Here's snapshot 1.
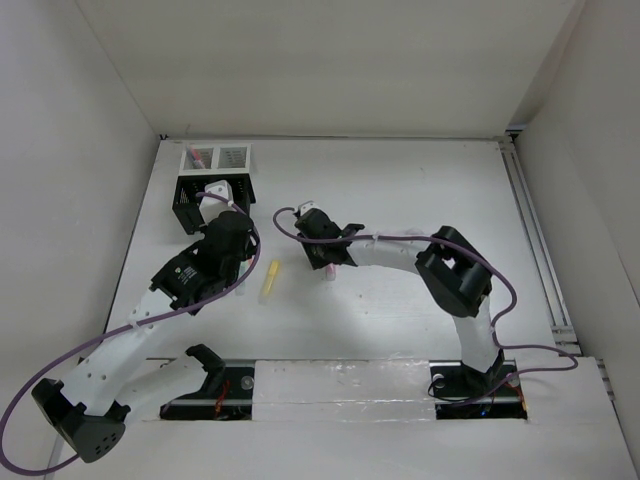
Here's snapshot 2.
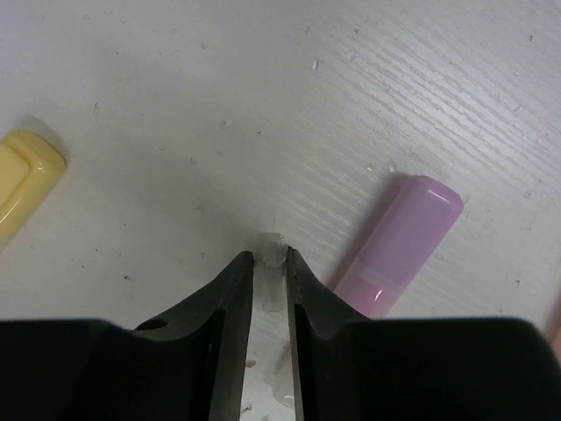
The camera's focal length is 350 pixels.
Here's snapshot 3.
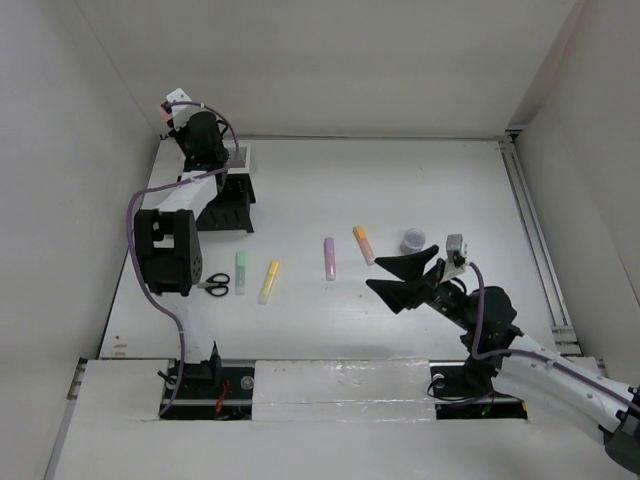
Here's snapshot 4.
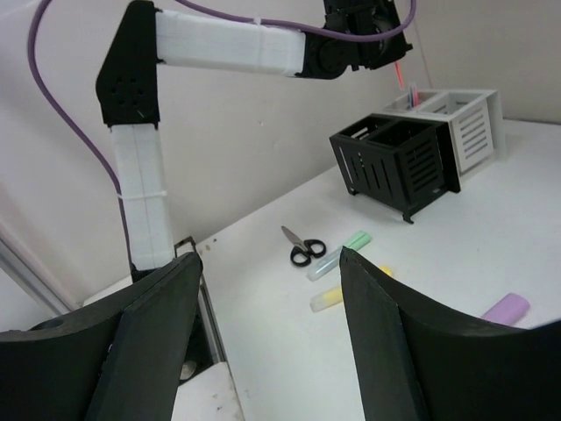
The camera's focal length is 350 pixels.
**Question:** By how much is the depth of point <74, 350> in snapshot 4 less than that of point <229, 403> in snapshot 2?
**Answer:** 25mm

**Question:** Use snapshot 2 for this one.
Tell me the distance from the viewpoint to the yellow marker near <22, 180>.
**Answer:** about 133mm

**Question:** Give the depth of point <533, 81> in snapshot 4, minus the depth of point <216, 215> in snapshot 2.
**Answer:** 511mm

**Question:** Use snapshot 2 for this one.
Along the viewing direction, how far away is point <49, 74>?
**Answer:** about 136mm

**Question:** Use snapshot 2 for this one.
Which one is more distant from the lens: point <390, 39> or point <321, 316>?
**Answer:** point <390, 39>

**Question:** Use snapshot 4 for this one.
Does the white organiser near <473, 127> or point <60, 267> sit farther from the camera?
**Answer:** point <60, 267>

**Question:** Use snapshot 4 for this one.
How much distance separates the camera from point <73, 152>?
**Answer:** about 693mm

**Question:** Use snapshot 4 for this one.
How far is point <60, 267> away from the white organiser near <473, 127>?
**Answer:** about 862mm

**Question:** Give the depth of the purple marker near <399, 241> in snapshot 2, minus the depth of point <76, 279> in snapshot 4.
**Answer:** -639mm

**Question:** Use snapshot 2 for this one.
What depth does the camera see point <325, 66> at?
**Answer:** about 131mm

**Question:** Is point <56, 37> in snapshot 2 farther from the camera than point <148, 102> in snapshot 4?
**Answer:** no

